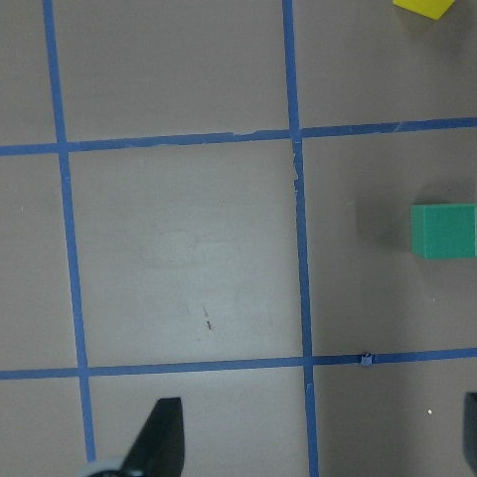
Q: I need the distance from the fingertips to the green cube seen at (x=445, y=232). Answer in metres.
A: roughly 0.304 meters
